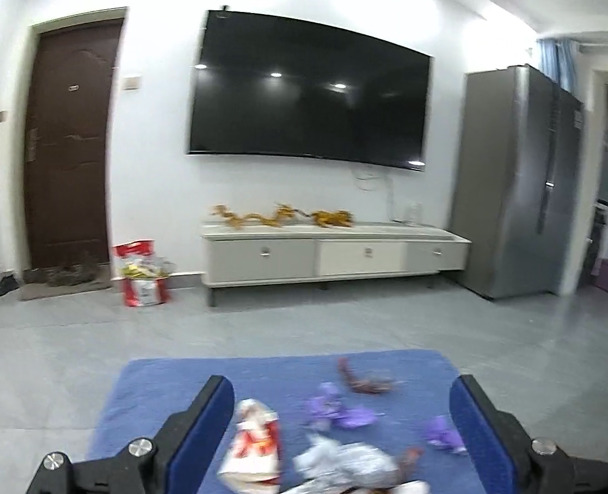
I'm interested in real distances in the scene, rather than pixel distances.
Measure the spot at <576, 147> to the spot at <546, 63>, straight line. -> Approximately 88.2 centimeters.
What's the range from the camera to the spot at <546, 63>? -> The depth is 211.1 centimeters.
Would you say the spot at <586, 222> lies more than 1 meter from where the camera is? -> Yes
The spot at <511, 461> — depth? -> It's roughly 6.1 centimeters from the lens.
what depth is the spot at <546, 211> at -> I'd say 204.7 centimeters.
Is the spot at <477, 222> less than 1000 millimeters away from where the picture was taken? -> No
